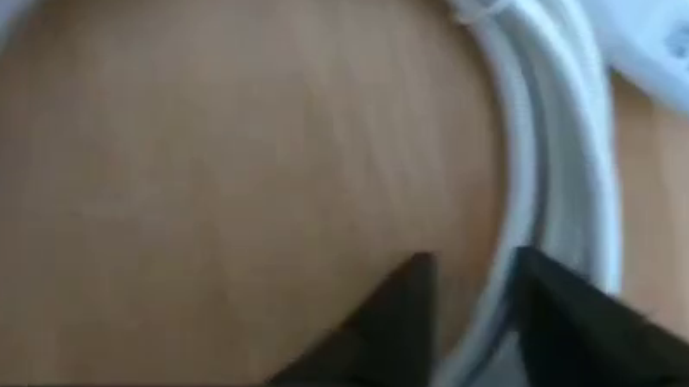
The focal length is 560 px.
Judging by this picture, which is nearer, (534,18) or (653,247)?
(534,18)

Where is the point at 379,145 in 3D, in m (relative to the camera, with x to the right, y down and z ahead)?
(0.007, -0.009, 0.105)

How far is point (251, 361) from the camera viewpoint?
112mm

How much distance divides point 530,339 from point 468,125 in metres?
0.041

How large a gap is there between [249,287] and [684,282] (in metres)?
0.097

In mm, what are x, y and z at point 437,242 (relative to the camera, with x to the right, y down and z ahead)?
(19, 10, 109)

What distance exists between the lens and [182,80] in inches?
3.89

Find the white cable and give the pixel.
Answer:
[553,190]

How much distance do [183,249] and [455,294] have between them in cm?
5.2

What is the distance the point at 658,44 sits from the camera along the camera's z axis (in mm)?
97

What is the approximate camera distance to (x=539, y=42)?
0.094m

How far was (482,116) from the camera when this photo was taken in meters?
0.105

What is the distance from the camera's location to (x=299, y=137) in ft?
0.341

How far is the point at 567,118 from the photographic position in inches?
3.91

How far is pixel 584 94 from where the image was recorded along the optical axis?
3.72 inches

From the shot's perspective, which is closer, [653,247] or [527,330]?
[527,330]

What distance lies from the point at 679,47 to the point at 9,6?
11.4 cm
